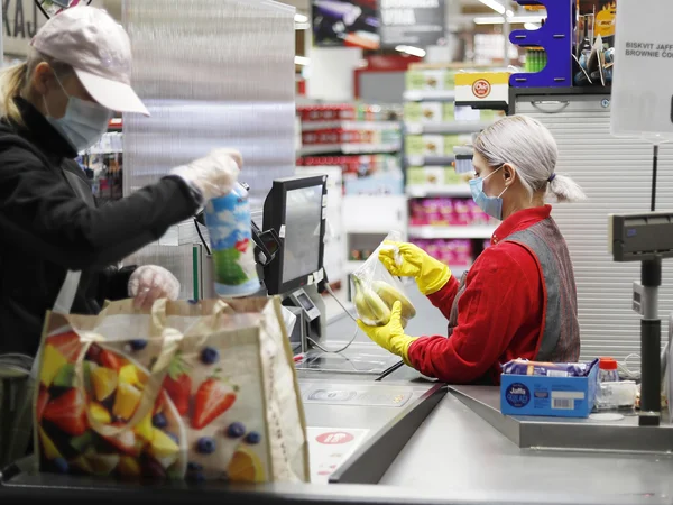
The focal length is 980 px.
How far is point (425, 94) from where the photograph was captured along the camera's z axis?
10080mm

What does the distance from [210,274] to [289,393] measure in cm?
133

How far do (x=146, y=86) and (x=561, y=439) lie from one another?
1.53 metres

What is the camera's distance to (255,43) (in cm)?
369

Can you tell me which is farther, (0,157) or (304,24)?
(304,24)

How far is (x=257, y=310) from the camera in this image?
6.13 feet

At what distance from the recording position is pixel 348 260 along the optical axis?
10.1 meters

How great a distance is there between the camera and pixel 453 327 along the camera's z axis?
302cm

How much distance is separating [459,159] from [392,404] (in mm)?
1195

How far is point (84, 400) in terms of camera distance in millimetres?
1747

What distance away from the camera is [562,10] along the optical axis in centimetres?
326

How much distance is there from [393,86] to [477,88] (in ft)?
64.6

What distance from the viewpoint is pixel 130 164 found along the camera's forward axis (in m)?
2.79

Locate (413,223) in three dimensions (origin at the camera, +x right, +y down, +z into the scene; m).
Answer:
(0.81, -0.30, 10.29)

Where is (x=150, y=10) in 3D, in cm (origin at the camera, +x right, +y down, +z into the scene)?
(-54, -70, 286)

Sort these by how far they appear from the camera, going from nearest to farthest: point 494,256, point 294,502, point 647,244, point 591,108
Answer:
point 294,502 → point 647,244 → point 494,256 → point 591,108

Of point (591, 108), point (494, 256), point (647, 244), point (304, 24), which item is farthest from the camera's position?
point (304, 24)

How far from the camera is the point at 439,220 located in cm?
1021

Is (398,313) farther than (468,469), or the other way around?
(398,313)

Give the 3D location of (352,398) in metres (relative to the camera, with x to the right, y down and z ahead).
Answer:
(0.05, 0.41, 2.73)

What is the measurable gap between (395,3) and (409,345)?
998 cm

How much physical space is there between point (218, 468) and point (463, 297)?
1.25 m
